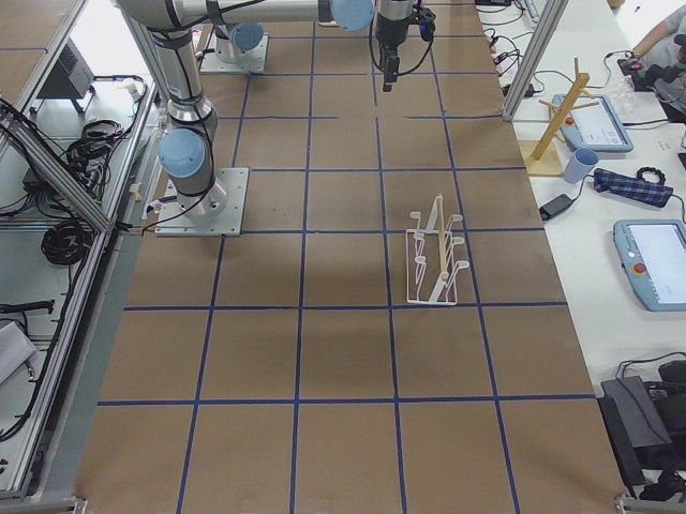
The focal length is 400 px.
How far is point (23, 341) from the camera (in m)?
1.630
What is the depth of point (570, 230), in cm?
126.4
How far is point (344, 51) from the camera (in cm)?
161.4
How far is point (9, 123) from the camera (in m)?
1.381
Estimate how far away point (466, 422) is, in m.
0.917
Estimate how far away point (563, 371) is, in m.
0.973
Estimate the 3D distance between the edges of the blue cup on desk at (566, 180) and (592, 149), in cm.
12.5
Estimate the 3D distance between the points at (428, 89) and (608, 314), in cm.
97.7
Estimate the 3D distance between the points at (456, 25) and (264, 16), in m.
1.285
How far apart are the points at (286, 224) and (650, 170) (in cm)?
127.7
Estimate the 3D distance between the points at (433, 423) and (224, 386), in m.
0.506
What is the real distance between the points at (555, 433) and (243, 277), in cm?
86.4
